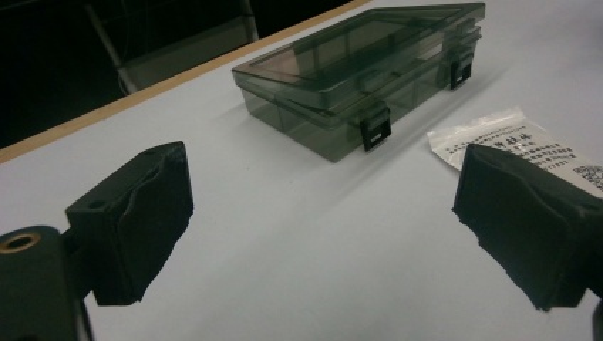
Q1. Which one is more distant from the lens: point 380,152 or point 167,310? Answer in a sentence.
A1. Between point 380,152 and point 167,310, the more distant from the lens is point 380,152.

Q2. Report the depth value at point 575,108. Answer in a sentence.
A2. The camera sees point 575,108 at a depth of 23.6 cm.

Q3. For my depth test, please say which of point 241,259 and point 549,58 is the farther object. Answer in a sentence.
A3. Comparing how far point 241,259 and point 549,58 are from the camera, the farther is point 549,58.

